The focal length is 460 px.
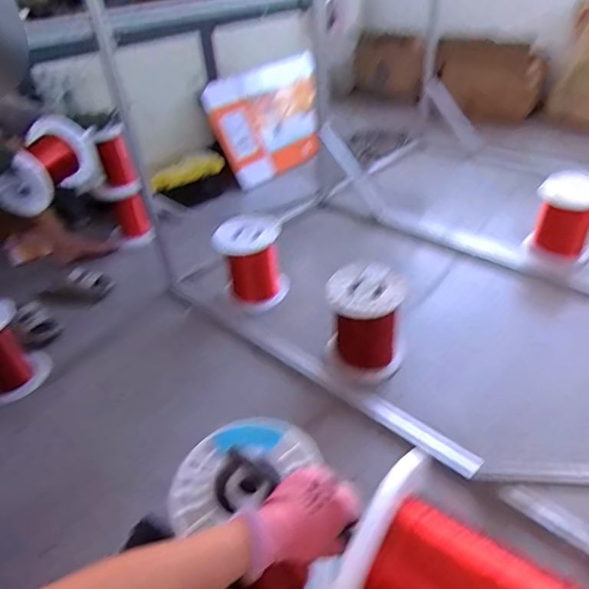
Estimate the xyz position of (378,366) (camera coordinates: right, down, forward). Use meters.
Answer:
(0.229, 0.197, 1.250)

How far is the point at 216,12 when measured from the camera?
1.985m

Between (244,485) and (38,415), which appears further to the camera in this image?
(38,415)

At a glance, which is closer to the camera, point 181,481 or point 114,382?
point 181,481

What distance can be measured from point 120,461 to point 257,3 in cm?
210.6

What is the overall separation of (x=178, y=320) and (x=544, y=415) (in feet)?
3.364

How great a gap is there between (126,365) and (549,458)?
3.658 ft

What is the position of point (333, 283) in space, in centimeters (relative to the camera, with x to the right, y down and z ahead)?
(10.0, -2.9, 118.5)

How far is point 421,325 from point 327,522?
36.86 inches

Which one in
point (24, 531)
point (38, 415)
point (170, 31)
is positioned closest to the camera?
point (24, 531)

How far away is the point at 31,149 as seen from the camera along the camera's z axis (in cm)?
139.6

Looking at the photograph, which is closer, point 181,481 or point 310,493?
point 310,493

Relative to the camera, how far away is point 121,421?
1.201 meters

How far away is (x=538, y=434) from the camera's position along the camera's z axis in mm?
1071

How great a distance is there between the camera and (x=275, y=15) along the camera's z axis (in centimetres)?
229.7

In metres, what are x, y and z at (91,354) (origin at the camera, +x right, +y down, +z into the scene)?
(-0.602, 0.179, 1.362)

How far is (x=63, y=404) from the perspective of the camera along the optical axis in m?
1.254

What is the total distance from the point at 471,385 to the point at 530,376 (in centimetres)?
18.1

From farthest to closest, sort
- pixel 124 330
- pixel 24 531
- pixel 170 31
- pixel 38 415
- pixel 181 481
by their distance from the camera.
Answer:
pixel 170 31, pixel 124 330, pixel 38 415, pixel 24 531, pixel 181 481

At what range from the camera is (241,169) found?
6.809ft

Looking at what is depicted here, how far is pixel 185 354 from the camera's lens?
1318 mm

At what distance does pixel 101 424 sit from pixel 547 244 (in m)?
1.490

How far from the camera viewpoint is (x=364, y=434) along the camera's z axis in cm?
107.9
